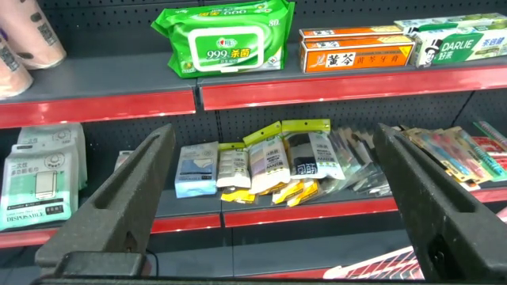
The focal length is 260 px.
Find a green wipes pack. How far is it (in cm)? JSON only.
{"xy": [227, 38], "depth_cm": 40.2}
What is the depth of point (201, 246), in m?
1.058
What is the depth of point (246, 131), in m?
0.901
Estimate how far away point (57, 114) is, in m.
0.442
